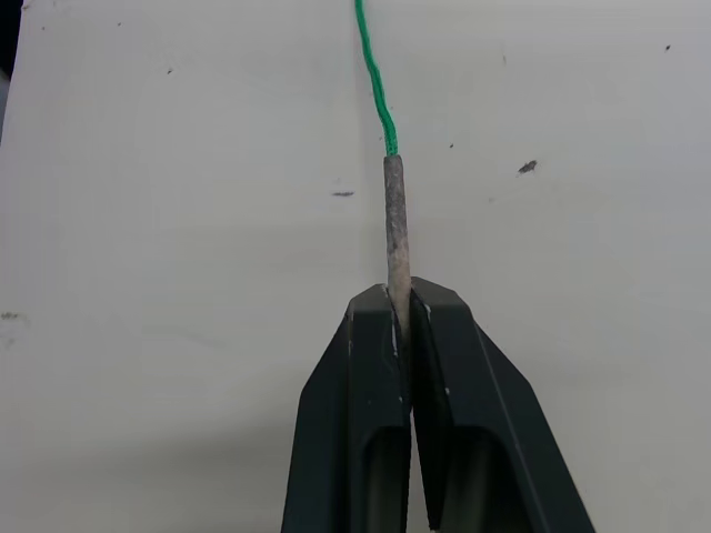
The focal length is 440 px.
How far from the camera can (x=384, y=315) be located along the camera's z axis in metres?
0.07

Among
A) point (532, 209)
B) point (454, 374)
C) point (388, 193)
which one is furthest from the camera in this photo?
point (532, 209)

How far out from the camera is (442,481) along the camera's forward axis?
63 millimetres

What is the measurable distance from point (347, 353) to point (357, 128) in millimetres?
91

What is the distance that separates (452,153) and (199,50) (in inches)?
3.70

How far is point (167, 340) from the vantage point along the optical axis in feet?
0.38

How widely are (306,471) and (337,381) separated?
0.01 m

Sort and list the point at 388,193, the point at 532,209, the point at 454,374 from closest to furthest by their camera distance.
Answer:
the point at 454,374 → the point at 388,193 → the point at 532,209

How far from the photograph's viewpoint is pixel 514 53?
15.6 cm

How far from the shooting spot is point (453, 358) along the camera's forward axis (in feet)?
0.22

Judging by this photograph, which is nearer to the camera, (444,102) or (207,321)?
(207,321)

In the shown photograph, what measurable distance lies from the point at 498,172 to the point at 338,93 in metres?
0.06

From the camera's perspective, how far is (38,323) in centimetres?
11.6

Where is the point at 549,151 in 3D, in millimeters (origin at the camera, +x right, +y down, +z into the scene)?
(64, -37, 143)

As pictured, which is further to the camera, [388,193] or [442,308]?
[388,193]

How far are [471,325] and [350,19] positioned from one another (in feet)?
0.43

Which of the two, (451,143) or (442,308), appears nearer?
(442,308)

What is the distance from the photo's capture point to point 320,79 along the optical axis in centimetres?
14.7

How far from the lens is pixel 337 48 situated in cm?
15.1

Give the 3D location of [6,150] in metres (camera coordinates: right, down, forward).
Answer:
(-0.109, -0.035, 0.133)

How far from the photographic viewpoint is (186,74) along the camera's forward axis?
14.5 cm

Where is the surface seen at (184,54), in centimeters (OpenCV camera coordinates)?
(-5.9, -7.2, 14.8)
